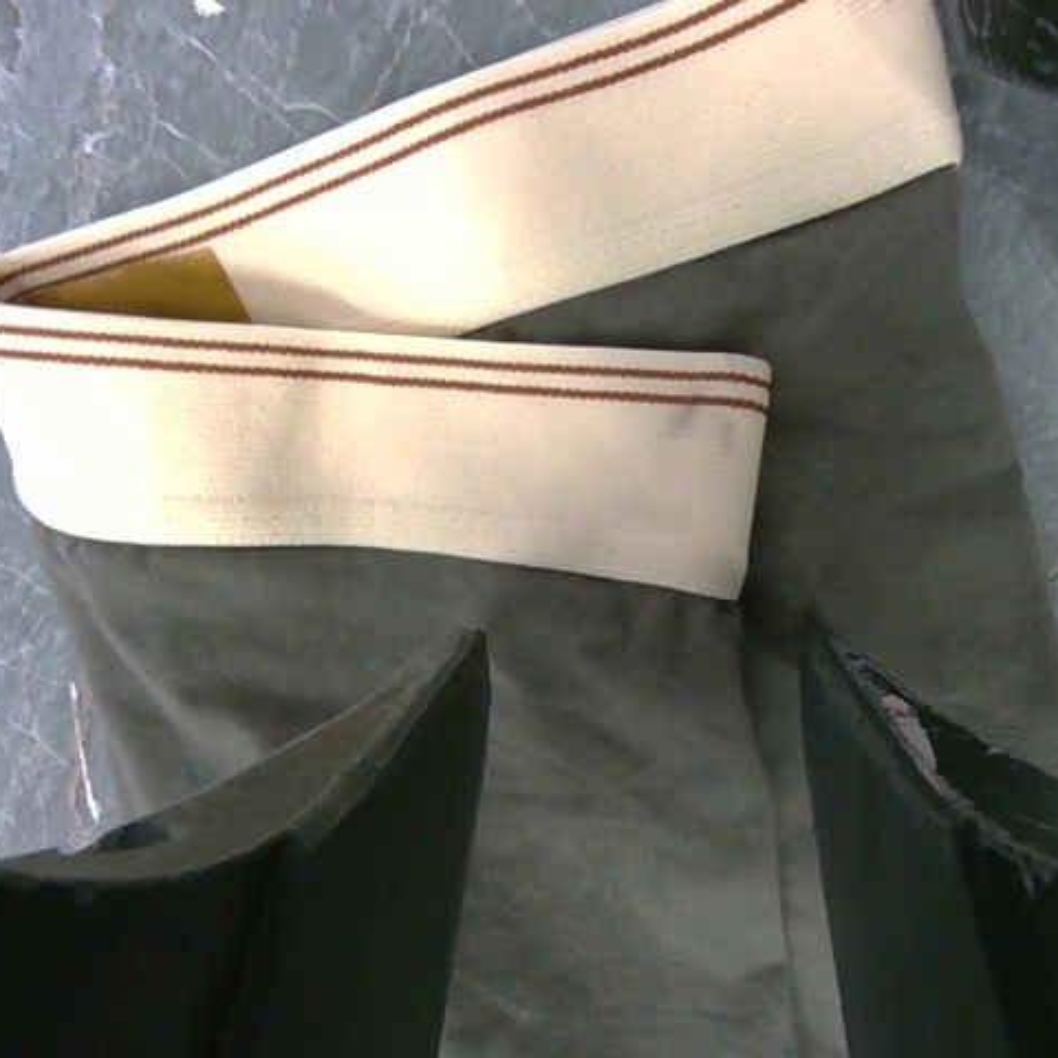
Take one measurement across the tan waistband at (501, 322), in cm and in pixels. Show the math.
Real size ≈ 7.6 cm
Edges: (417, 95), (595, 575)
Apparent size = √((595 - 417)² + (575 - 95)²) = 512 px
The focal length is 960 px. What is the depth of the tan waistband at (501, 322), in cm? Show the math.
Depth = focal length · real size / apparent size = 960 · 7.6 / 512 = 14.2 cm
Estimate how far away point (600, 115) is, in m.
0.138
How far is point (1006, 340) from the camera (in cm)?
13.3
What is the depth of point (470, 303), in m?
0.147
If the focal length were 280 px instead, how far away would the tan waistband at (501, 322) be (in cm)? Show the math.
Depth = focal length · real size / apparent size = 280 · 7.6 / 512 = 4.2 cm
